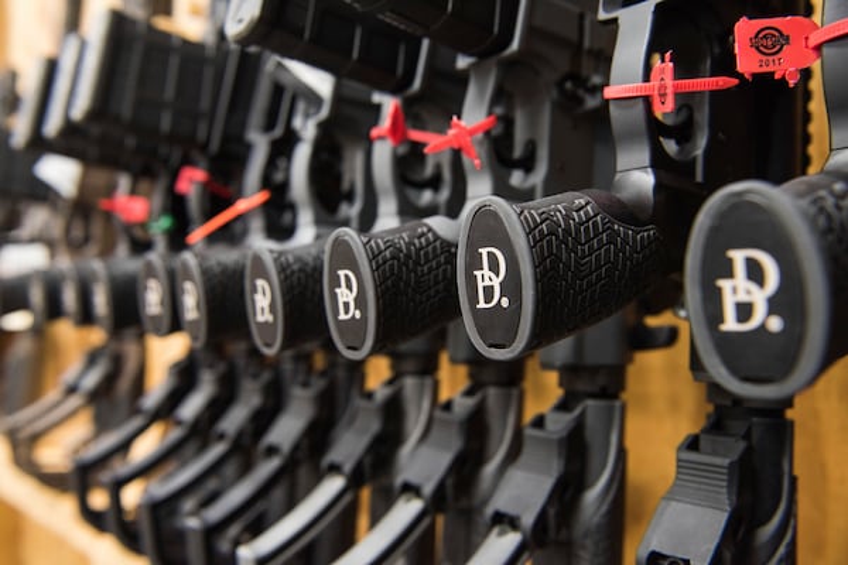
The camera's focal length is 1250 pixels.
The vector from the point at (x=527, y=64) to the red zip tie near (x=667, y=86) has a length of 0.099m.
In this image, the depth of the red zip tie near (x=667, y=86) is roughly 0.456m.
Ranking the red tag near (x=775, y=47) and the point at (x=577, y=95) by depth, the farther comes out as the point at (x=577, y=95).
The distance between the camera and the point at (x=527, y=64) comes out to 0.542m.
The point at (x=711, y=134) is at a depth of 0.477m.
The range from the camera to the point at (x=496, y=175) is 0.536m.
